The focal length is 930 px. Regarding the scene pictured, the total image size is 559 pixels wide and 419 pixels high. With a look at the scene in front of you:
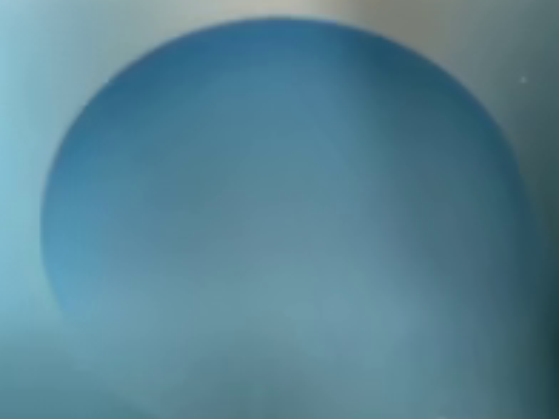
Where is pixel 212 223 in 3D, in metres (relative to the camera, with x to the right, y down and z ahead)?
(-0.005, 0.001, 0.077)

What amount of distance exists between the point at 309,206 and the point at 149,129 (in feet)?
0.05

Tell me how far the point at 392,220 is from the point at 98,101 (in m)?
0.03

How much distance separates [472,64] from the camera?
0.07m

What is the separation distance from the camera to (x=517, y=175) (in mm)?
75

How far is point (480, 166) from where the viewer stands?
0.07 meters

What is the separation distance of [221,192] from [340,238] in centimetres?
1.1

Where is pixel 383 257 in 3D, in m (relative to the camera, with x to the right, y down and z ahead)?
(0.009, 0.004, 0.078)

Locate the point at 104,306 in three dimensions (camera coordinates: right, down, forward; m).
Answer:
(-0.015, 0.008, 0.080)

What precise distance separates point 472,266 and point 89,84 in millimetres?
35

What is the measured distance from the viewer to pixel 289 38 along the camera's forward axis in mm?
70

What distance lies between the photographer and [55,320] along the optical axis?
81 millimetres

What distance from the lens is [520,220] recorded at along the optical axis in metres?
0.08

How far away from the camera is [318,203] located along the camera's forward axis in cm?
7.6

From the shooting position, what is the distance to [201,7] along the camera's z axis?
0.07 metres

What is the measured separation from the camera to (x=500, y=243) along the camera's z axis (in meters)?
0.08

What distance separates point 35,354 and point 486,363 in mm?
39

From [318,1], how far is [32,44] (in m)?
0.02
